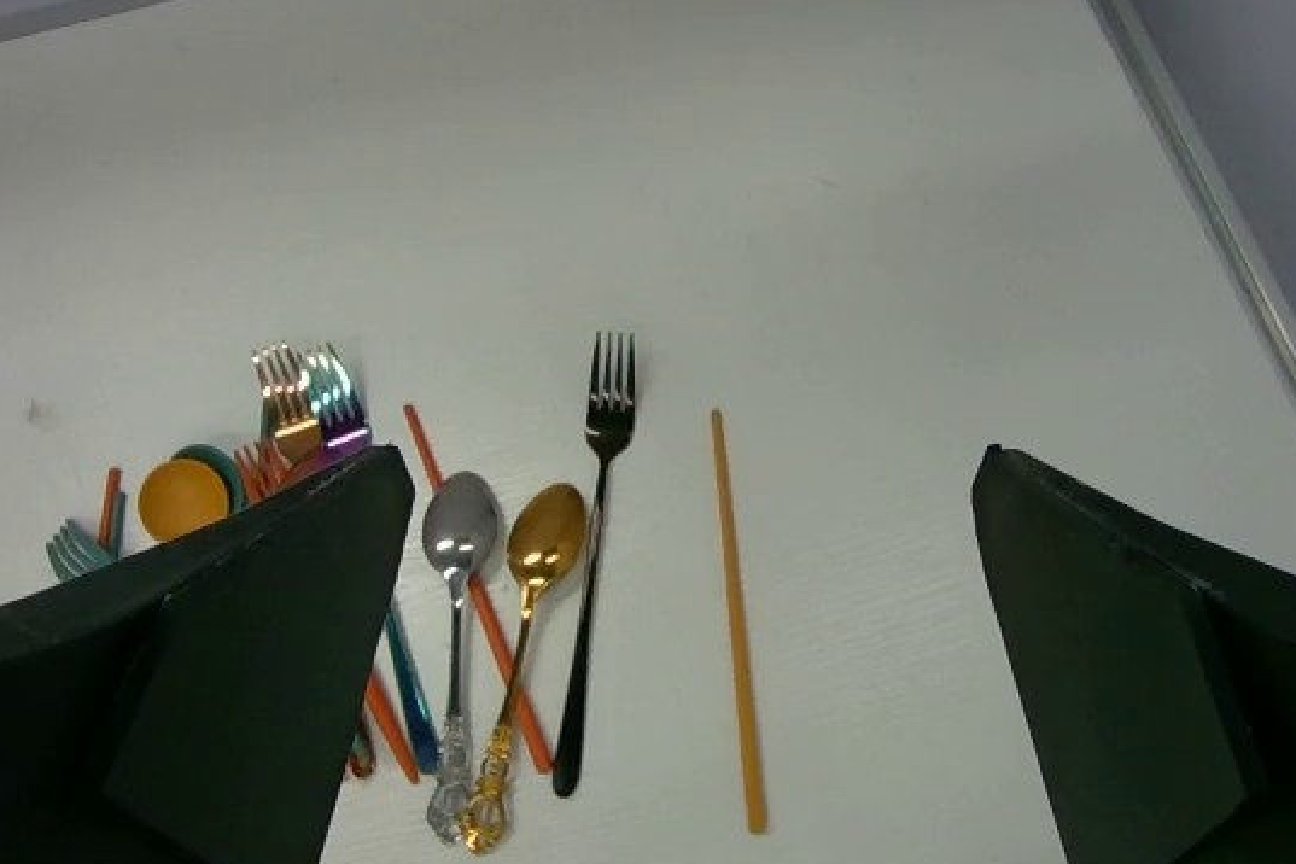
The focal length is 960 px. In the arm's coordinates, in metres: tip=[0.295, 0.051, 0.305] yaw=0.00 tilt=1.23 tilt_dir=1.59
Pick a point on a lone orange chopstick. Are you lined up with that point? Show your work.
Lone orange chopstick: at (739, 616)
Going straight down, the gripper lands at: (737, 628)
Gap right in the image ≈ 0.001 m
Gap up in the image ≈ 0.005 m
Image right, in the arm's axes = (cos(yaw), sin(yaw)) = (cos(0.00), sin(0.00)) = (1.000, 0.000)
Image up, in the arm's axes = (-sin(yaw), cos(yaw)) = (0.000, 1.000)
Move = gap right × image right + gap up × image up = 0.001 × (1.000, 0.000) + 0.005 × (0.000, 1.000) = (0.001, 0.005) m
Target = tip + move = (0.295, 0.051) + (0.001, 0.005) = (0.296, 0.056) m
Length of the move = √(0.001² + 0.005²) = 0.005 m
Lined up (within 0.02 m)? 0.005 < 0.02, so yes
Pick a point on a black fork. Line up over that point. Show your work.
Black fork: at (592, 561)
Going straight down, the gripper lands at: (737, 628)
Gap right in the image ≈ -0.067 m
Gap up in the image ≈ 0.030 m
Image right, in the arm's axes = (cos(yaw), sin(yaw)) = (cos(0.00), sin(0.00)) = (1.000, 0.000)
Image up, in the arm's axes = (-sin(yaw), cos(yaw)) = (0.000, 1.000)
Move = gap right × image right + gap up × image up = -0.067 × (1.000, 0.000) + 0.030 × (0.000, 1.000) = (-0.067, 0.030) m
Target = tip + move = (0.295, 0.051) + (-0.067, 0.030) = (0.228, 0.081) m
Length of the move = √((-0.067)² + 0.030²) = 0.073 m
Lined up already (within 0.02 m)? 0.073 ≥ 0.02, so no
